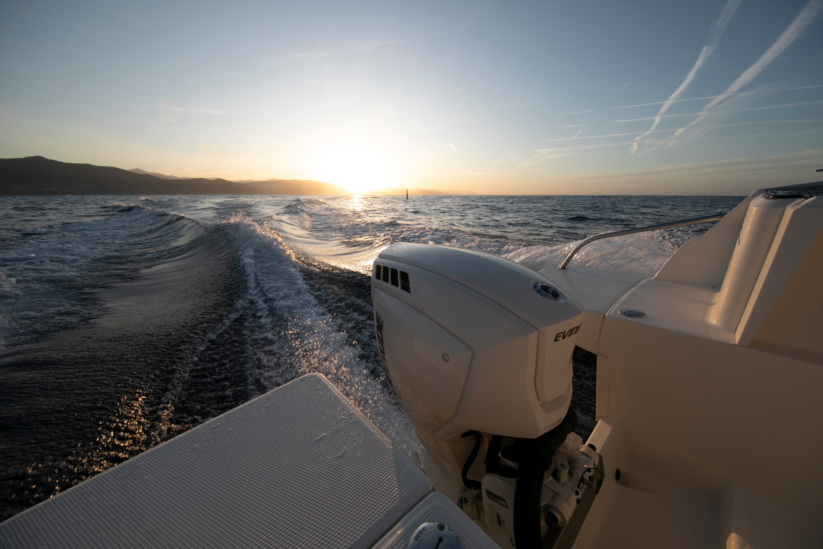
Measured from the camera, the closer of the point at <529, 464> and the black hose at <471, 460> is the point at <529, 464>.
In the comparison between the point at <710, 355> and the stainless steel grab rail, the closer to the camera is the point at <710, 355>.
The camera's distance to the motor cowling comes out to 1010 millimetres.
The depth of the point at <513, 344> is 981 millimetres.
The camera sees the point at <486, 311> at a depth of 1027 millimetres.
